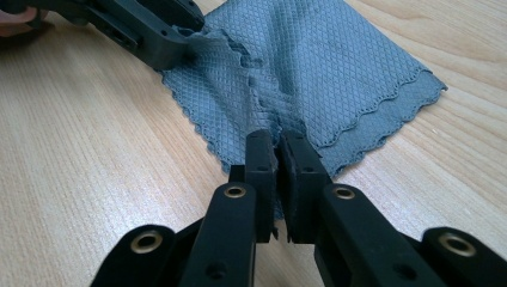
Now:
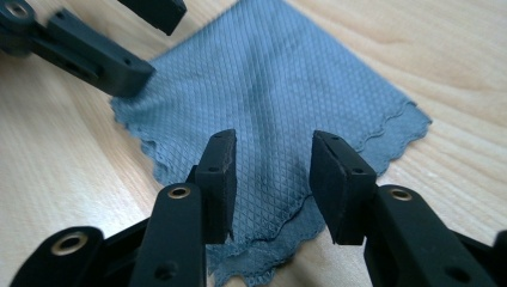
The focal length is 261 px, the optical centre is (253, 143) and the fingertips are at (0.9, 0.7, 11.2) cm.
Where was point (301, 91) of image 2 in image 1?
[321, 52]
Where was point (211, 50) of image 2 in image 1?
[239, 19]
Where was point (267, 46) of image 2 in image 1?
[291, 9]
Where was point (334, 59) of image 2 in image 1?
[354, 27]
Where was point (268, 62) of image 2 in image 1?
[291, 24]
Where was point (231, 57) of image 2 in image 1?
[258, 25]
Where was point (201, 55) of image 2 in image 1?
[230, 24]
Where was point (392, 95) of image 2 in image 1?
[407, 63]
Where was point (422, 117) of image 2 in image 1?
[436, 84]
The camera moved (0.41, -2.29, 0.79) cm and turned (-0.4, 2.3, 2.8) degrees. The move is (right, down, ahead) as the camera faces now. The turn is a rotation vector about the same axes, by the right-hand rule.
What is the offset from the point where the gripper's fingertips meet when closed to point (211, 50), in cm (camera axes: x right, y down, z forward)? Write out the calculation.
Same point in image 1: (239, 19)
Lens distortion: small
With the camera's turn undone = (239, 19) rotated by (0.4, -2.3, -2.8) degrees = (222, 17)
Disparity in y = 17 − 50 = -33 px
Pixels from centre = 17 − 143 = -126 px
Depth = (focal length × move down − pixels from centre × move ahead) / disparity = (261 × (-2.29) − (-126) × 0.79) / (-33) = (-597.69 − (-99.54)) / (-33) = -498.15 / (-33) = 15.1 cm
Right of the camera = (x − centre x) × depth / focal length = (211 − 253) × 15.1 / 261 = -2.4 cm
Down from the camera = (y − centre y) × depth / focal length = (50 − 143) × 15.1 / 261 = -5.4 cm
From the fingertips = (right, down, depth) − fingertips = (-2.4, -5.4, 15.1) − (0.9, 0.7, 11.2) = (-3.3, -6.1, 3.9) cm
Would closing now pinch that exact spot? no
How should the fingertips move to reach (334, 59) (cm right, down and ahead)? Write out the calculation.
Same point in image 1: (354, 27)
Lens distortion: small
With the camera's turn undone = (354, 27) rotated by (0.4, -2.3, -2.8) degrees = (337, 22)
Disparity in y = 22 − 59 = -37 px
Pixels from centre = 22 − 143 = -121 px
Depth = (focal length × move down − pixels from centre × move ahead) / disparity = (261 × (-2.29) − (-121) × 0.79) / (-37) = (-597.69 − (-95.59)) / (-37) = -502.1 / (-37) = 13.6 cm
Right of the camera = (x − centre x) × depth / focal length = (334 − 253) × 13.6 / 261 = 4.2 cm
Down from the camera = (y − centre y) × depth / focal length = (59 − 143) × 13.6 / 261 = -4.4 cm
From the fingertips = (right, down, depth) − fingertips = (4.2, -4.4, 13.6) − (0.9, 0.7, 11.2) = (3.3, -5.1, 2.4) cm
Would closing now pinch that exact spot? no
